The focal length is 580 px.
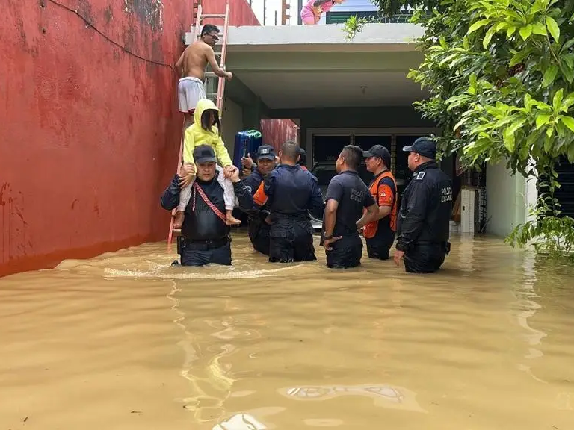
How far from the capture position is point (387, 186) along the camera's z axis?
6.35 meters

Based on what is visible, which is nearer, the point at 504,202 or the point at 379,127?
the point at 504,202

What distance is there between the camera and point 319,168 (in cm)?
1207

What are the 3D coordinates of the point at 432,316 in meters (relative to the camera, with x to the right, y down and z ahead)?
(0.86, 0.60, 3.43)

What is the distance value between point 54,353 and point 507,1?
2.82 meters

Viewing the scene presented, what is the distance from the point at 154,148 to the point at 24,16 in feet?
10.5

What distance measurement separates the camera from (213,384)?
7.42 feet

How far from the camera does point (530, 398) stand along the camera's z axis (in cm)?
211

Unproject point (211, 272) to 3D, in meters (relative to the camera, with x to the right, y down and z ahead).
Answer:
(-0.65, 0.49, 5.07)

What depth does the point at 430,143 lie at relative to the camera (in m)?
5.48

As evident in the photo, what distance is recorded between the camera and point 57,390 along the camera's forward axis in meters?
2.21

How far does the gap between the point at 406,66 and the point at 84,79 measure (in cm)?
569

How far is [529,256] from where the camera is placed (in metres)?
6.88

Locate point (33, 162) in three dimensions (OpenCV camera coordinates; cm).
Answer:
(-215, -45, 500)

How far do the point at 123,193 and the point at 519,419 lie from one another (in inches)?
229

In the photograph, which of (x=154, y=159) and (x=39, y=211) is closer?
(x=39, y=211)

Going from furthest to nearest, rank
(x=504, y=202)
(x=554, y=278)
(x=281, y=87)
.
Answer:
(x=281, y=87)
(x=504, y=202)
(x=554, y=278)

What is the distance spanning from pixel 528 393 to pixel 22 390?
1.89m

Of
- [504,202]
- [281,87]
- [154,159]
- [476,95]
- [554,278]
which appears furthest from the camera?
[281,87]

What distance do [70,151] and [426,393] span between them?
452 cm

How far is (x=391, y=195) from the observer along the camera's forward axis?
6.31 meters

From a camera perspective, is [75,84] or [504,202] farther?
[504,202]

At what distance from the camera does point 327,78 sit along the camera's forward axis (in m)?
12.1
